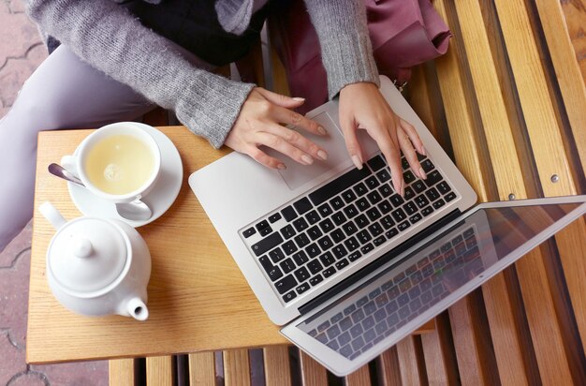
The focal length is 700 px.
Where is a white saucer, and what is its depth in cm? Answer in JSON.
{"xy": [153, 196], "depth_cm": 94.0}
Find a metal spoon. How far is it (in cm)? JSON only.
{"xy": [121, 207], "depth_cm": 91.3}
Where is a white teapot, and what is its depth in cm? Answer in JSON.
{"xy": [97, 265], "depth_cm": 79.4}
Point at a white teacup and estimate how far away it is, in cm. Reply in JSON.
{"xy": [117, 162], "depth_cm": 91.5}
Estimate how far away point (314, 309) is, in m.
0.92
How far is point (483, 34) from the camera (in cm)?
102.5
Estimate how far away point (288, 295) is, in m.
0.92
